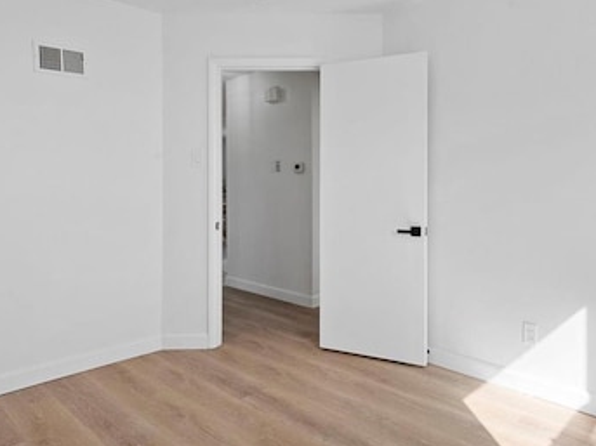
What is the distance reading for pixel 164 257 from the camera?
12.5ft

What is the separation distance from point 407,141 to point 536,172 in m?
0.86

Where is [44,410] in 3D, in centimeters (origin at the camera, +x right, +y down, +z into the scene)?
(-135, 100, 289)

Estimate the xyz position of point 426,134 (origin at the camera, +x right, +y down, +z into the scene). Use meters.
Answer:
(0.87, -0.60, 3.21)

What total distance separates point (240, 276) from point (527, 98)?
3.79 meters

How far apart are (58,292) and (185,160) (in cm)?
120

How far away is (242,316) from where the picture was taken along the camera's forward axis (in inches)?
181

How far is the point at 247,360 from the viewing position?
3527mm

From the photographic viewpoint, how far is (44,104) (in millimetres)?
3171

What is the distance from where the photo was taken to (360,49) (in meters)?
3.57

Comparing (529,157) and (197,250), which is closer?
(529,157)

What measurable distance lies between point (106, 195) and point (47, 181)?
380 mm

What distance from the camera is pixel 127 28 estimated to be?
3.48 metres

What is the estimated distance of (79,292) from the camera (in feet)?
11.3

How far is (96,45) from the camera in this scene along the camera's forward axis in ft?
11.0

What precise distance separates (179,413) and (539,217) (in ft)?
7.43

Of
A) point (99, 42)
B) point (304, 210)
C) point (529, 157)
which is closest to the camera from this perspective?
point (529, 157)

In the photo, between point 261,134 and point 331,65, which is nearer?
point 331,65

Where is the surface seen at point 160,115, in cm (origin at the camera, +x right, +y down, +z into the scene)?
(-100, -81, 371)

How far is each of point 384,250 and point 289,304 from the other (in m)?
1.85

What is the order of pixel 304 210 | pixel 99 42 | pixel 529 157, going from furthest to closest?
1. pixel 304 210
2. pixel 99 42
3. pixel 529 157

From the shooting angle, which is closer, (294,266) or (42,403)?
(42,403)

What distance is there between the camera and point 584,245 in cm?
256
